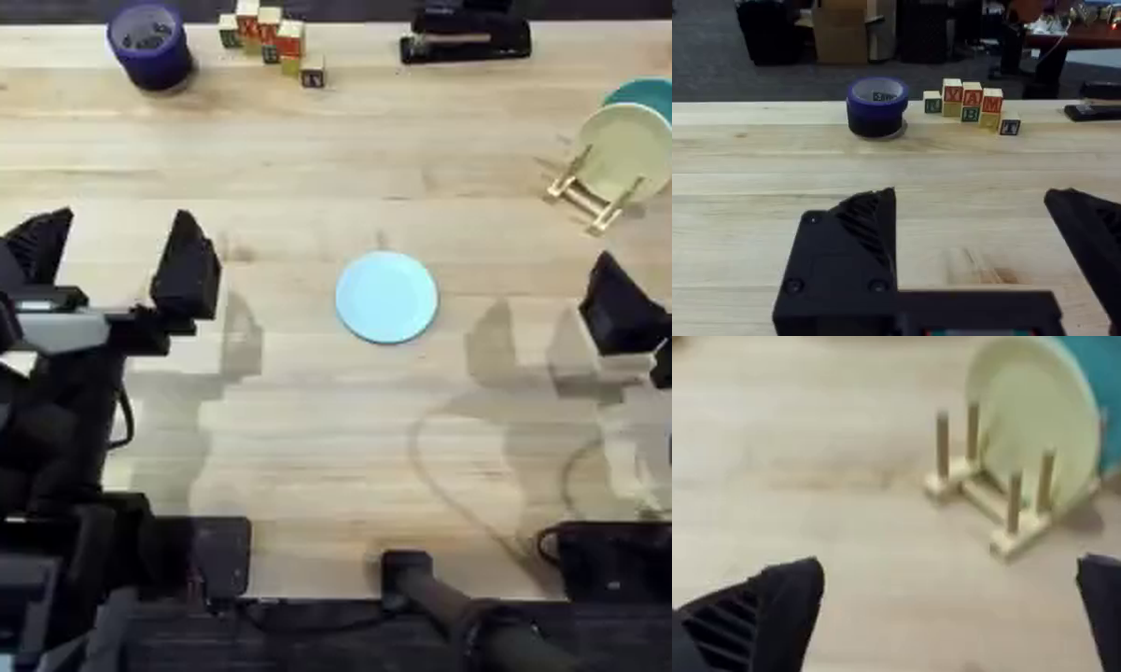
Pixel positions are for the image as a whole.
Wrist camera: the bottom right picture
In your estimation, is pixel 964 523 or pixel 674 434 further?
pixel 674 434

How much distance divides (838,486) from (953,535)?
0.10 meters

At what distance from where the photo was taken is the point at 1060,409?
12.54 inches

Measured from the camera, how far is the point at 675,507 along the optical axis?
418mm

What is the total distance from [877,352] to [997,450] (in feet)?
0.69

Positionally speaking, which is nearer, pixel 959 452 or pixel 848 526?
pixel 848 526

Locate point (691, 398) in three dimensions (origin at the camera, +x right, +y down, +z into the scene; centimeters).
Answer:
(-17.6, -9.1, 51.1)

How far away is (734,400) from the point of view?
50.6 cm

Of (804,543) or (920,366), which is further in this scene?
(920,366)

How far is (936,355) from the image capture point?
52.9 centimetres

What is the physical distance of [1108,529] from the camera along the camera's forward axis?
1.195 ft

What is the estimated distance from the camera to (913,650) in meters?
0.32

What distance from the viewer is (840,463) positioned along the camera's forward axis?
43.5 cm

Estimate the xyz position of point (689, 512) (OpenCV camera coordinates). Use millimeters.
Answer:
(-145, 6, 413)

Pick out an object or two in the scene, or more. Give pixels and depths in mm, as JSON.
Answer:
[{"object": "cream plate", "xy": [1033, 414], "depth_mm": 340}, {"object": "teal plate", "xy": [1112, 378], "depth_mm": 339}, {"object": "rack", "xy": [978, 475], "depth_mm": 399}]

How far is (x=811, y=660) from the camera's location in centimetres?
32.1

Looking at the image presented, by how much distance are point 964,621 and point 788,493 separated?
0.545 ft

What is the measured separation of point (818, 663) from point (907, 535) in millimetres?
104
